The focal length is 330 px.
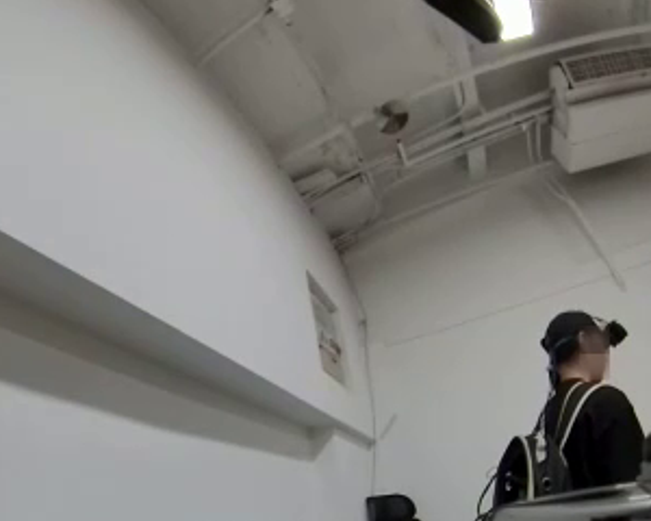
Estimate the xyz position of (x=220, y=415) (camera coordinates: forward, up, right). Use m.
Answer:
(0.820, -0.434, -0.287)

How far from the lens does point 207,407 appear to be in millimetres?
786

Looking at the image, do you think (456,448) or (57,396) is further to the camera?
(456,448)

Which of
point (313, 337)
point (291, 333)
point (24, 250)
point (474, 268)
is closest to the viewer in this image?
point (24, 250)

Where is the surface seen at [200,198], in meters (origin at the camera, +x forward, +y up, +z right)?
(0.931, 0.193, -0.347)

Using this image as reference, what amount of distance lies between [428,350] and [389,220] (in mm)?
1019

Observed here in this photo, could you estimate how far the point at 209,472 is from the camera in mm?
677

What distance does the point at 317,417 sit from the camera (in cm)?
119.5

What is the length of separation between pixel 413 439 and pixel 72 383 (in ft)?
6.168

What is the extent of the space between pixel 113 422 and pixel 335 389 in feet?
3.354

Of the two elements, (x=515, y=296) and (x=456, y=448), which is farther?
(x=515, y=296)

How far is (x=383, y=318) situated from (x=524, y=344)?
91.4cm

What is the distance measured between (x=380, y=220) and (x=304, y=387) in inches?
71.35

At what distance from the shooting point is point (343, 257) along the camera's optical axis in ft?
9.008

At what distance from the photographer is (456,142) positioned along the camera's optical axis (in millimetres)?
2299

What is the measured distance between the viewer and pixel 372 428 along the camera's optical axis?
5.861 ft

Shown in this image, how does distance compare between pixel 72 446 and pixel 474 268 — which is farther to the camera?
pixel 474 268

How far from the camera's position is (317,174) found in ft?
7.280

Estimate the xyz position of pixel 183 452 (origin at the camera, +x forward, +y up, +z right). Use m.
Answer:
(0.629, -0.449, -0.324)

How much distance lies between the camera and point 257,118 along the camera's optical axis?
192.8 cm

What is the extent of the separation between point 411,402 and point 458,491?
0.593 metres

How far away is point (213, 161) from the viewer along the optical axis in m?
1.152

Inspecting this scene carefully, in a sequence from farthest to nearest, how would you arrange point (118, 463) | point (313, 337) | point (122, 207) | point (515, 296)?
1. point (515, 296)
2. point (313, 337)
3. point (122, 207)
4. point (118, 463)
